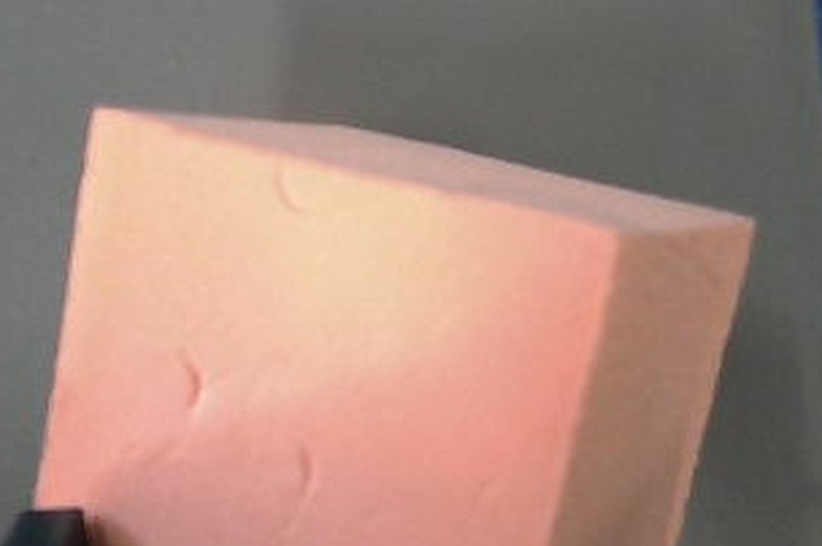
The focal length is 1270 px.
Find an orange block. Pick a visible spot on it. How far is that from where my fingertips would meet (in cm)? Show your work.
Where the fingertips would meet: at (473, 541), depth ≈ 15.9 cm
Orange block: at (388, 493), depth ≈ 12.8 cm
Forward = object depth - fingertip depth = 12.8 - 15.9 = -3.1 cm
Right of the fingertips ≈ -1.1 cm
Down from the fingertips ≈ -1.2 cm
Distance = √(forward² + right² + down²) = √((-3.1)² + (-1.1)² + (-1.2)²) = 3.5 cm
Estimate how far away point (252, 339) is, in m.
0.132
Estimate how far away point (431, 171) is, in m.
0.144
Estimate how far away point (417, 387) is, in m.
0.126
